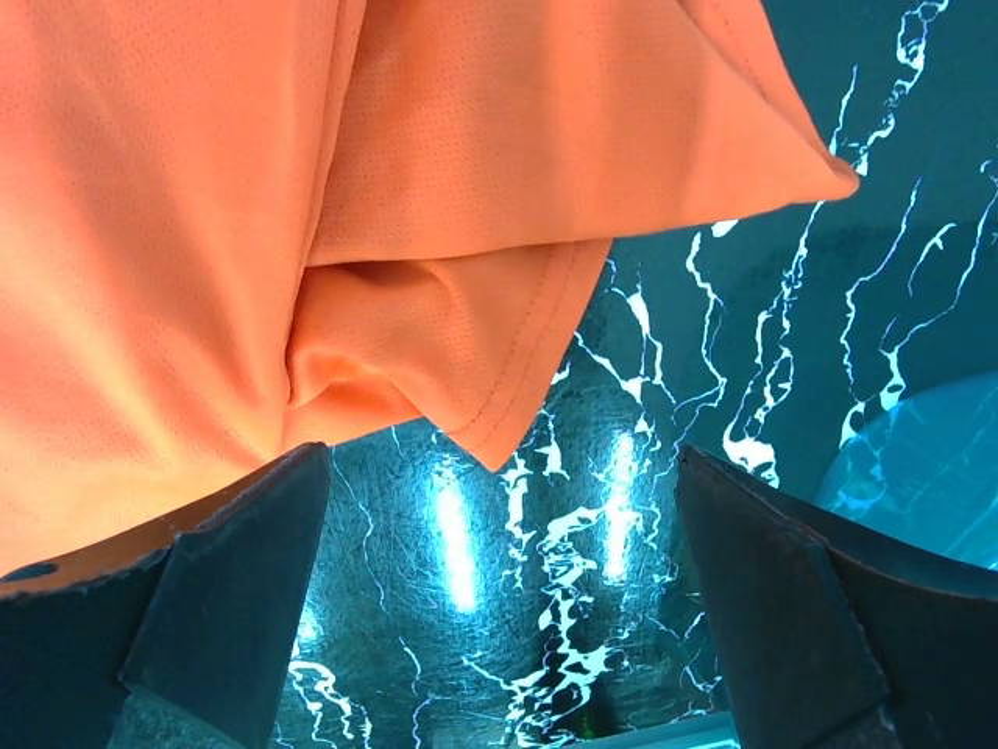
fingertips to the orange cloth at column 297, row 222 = 7.3 centimeters.
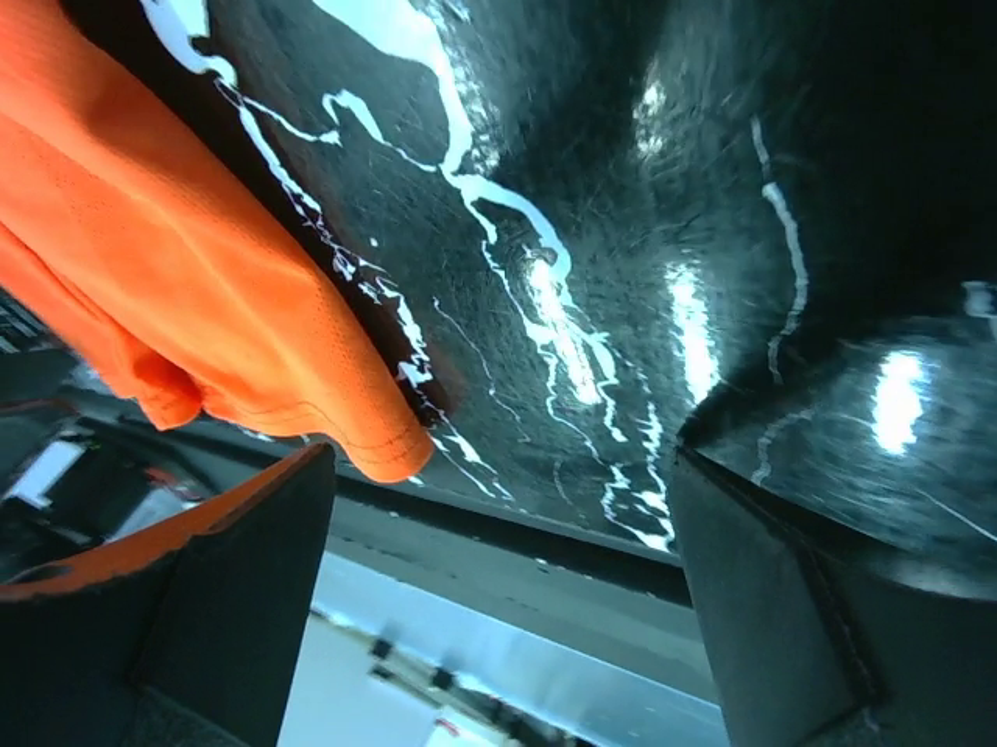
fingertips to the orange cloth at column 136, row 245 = 12.2 centimeters.
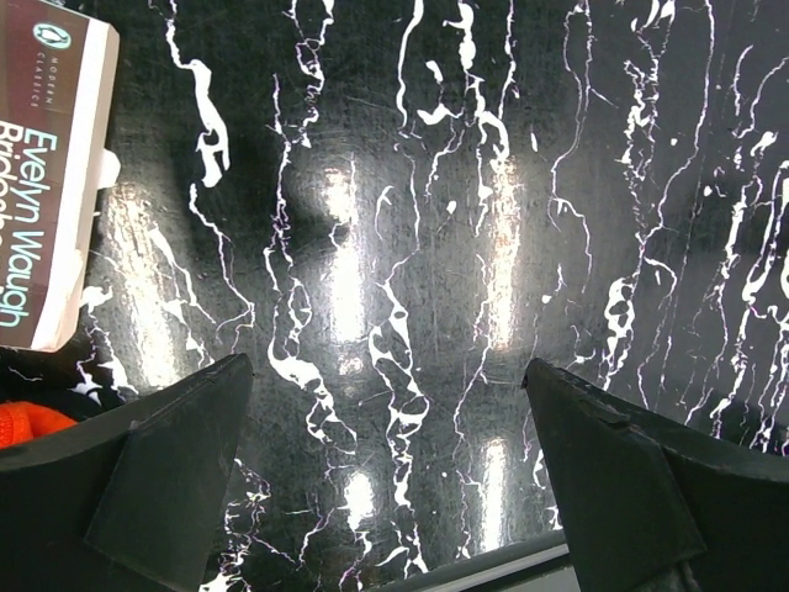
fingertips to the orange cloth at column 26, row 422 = 16.0 centimeters.
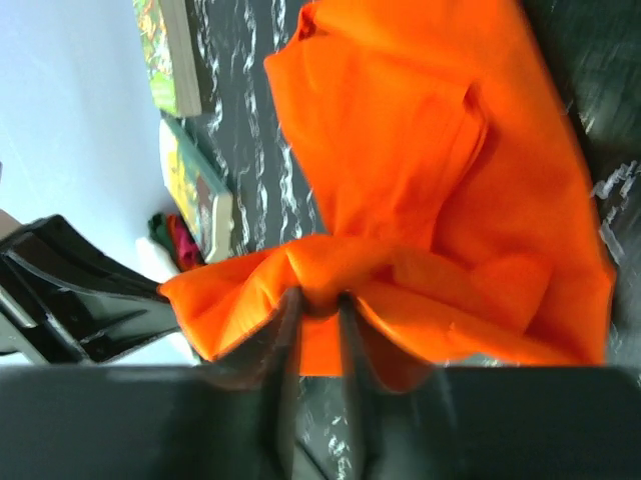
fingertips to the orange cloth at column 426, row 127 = 12.1 centimeters.
